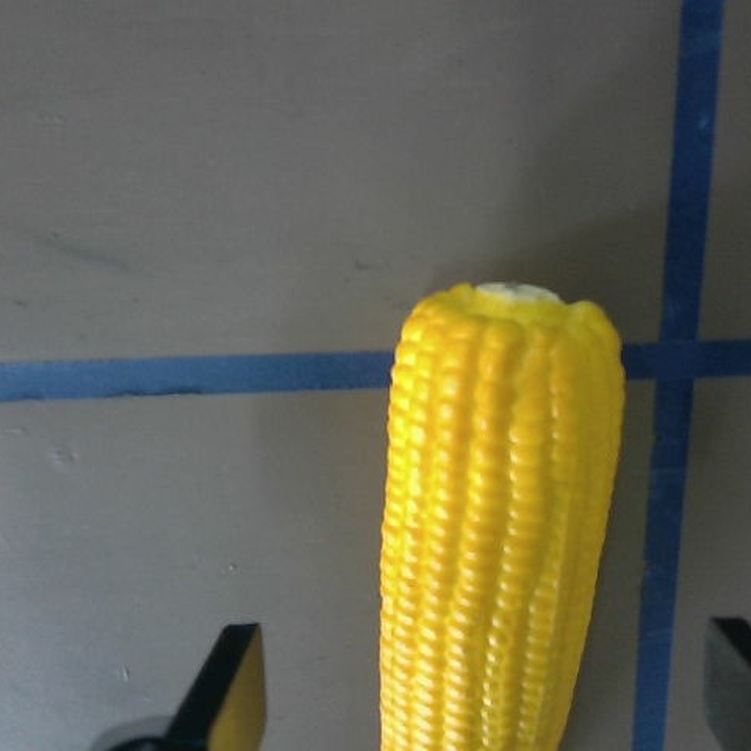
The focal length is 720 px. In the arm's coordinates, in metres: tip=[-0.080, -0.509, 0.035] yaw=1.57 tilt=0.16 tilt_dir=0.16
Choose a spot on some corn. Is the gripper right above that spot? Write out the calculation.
Corn: at (506, 391)
Spot straight below the gripper: (478, 637)
Offset right in the image: about 0.004 m
Offset up in the image: about 0.059 m
Image right, in the arm's axes = (cos(yaw), sin(yaw)) = (cos(1.57), sin(1.57)) = (0.001, 1.000)
Image up, in the arm's axes = (-sin(yaw), cos(yaw)) = (-1.000, 0.001)
Move = offset right * image right + offset up * image up = 0.004 * (0.001, 1.000) + 0.059 * (-1.000, 0.001) = (-0.059, 0.004) m
Goal = tip + move = (-0.080, -0.509) + (-0.059, 0.004) = (-0.139, -0.505) m
Length of the move = sqrt((-0.059)^2 + 0.004^2) = 0.059 m
Lined up (within 0.02 m)? 0.059 >= 0.02, so no
